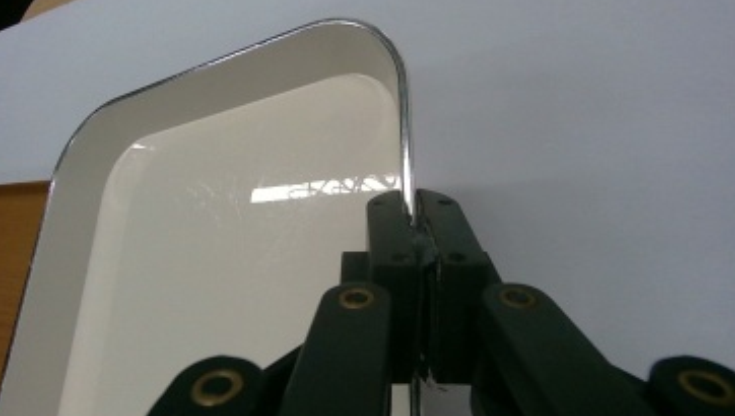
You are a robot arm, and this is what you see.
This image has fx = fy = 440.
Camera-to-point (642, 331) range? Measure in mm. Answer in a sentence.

The image puts point (642, 331) at a depth of 133 mm.

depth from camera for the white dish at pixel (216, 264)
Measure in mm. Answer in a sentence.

The white dish at pixel (216, 264) has a depth from the camera of 194 mm.

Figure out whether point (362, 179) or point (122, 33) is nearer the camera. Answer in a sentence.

Weighing point (122, 33) against point (362, 179) for camera distance, the nearer is point (362, 179).

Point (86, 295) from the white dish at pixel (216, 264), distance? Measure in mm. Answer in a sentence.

The straight-line distance between point (86, 295) and the white dish at pixel (216, 264) is 82 mm.

